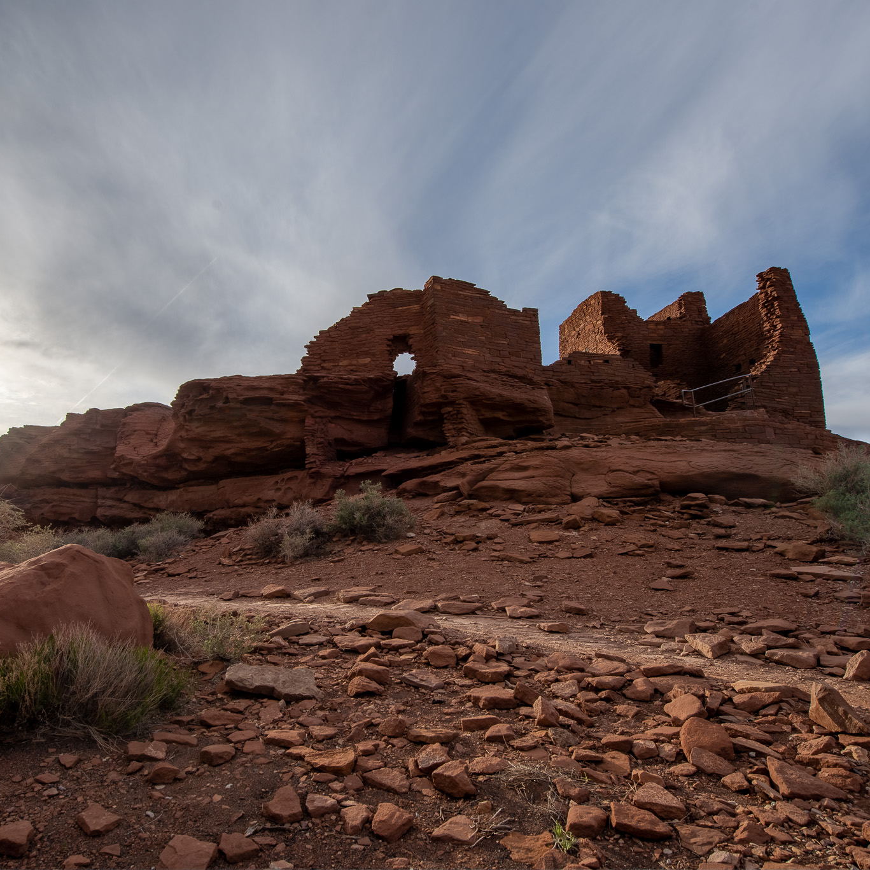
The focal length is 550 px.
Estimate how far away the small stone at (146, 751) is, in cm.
261.9
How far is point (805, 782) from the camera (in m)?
2.309
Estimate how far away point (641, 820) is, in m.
2.074
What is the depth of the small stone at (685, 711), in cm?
301.2
